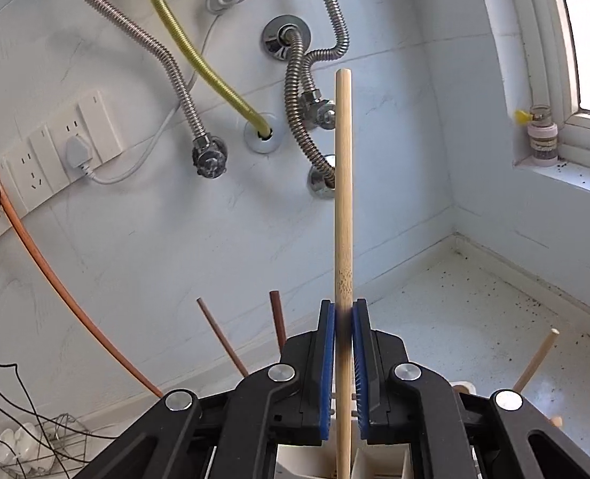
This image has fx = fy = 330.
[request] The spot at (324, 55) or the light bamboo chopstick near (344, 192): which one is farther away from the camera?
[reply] spot at (324, 55)
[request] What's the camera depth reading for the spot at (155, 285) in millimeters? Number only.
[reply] 454
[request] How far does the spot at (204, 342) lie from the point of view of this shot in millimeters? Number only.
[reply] 516
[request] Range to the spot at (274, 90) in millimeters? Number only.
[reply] 399
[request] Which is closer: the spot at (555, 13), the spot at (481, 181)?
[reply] spot at (555, 13)
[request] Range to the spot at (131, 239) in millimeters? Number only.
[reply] 418
